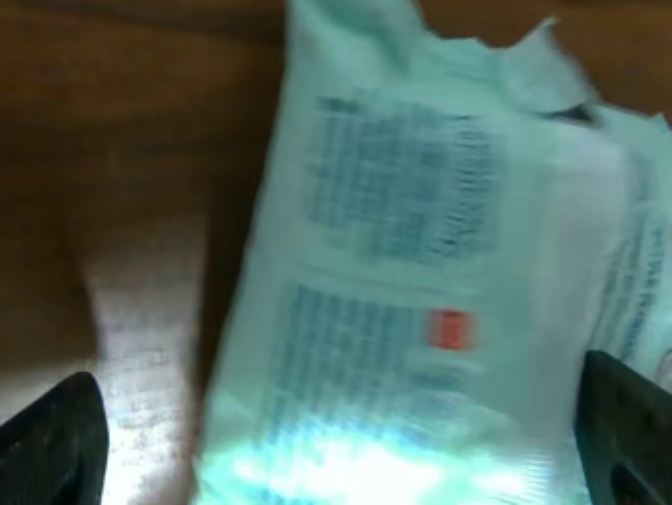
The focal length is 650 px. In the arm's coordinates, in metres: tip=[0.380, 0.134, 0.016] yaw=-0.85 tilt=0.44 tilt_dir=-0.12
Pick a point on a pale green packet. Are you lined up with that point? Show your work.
Pale green packet: pixel (450, 289)
Going straight down, the gripper lands at: (321, 420)
Gap right in the image ≈ 0.019 m
Gap up in the image ≈ 0.020 m
Image right, in the arm's axes = (cos(yaw), sin(yaw)) = (cos(-0.85), sin(-0.85)) = (0.660, -0.751)
Image up, in the arm's axes = (-sin(yaw), cos(yaw)) = (0.751, 0.660)
Move = gap right × image right + gap up × image up = 0.019 × (0.660, -0.751) + 0.020 × (0.751, 0.660) = (0.028, -0.001) m
Target = tip + move = (0.380, 0.134) + (0.028, -0.001) = (0.408, 0.133) m
Length of the move = √(0.028² + (-0.001)²) = 0.028 m
Lined up (within 0.02 m)? 0.028 ≥ 0.02, so no
